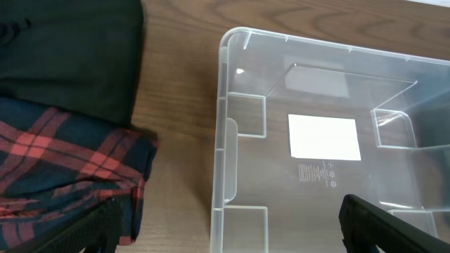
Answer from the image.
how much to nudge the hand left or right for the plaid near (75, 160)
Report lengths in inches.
left: 6.7
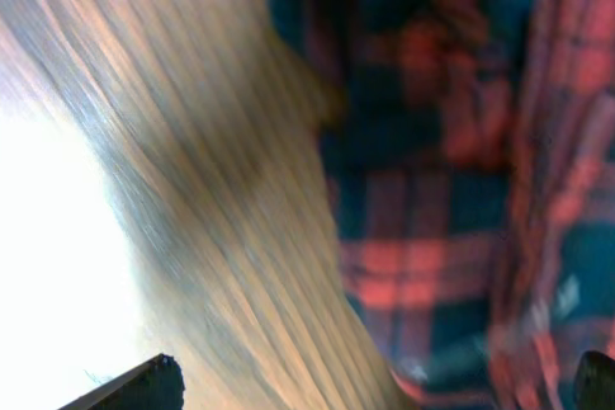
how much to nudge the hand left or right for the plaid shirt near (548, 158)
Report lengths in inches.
right: 2.6
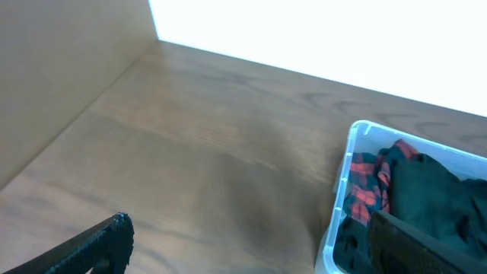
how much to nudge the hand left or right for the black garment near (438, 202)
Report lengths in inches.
right: 10.5
